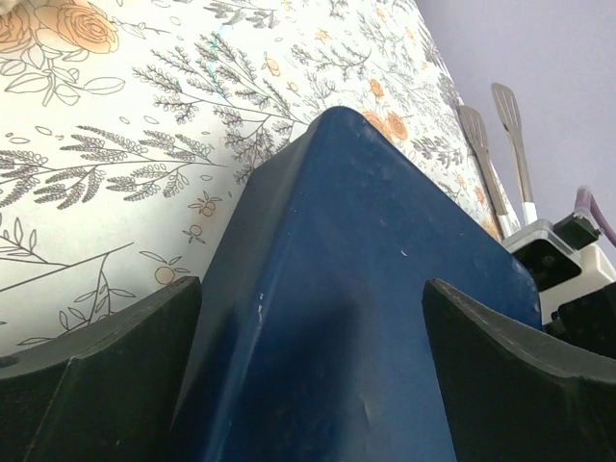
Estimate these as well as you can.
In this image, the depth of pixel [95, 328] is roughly 0.10 metres.
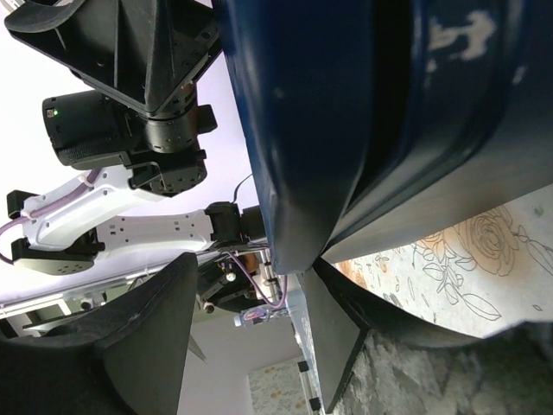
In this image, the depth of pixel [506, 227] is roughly 0.12 metres.
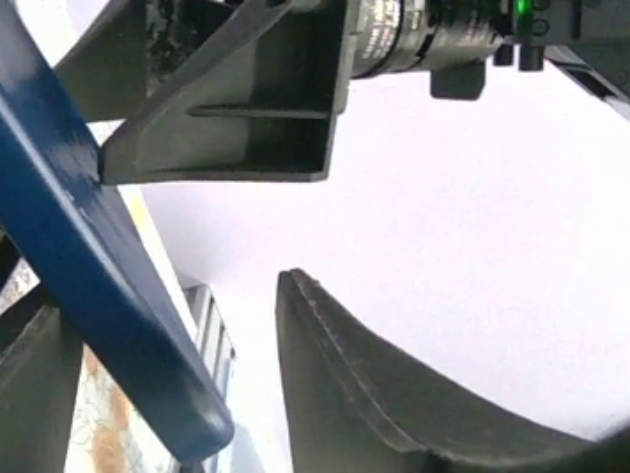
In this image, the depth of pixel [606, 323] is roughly 0.74 metres.
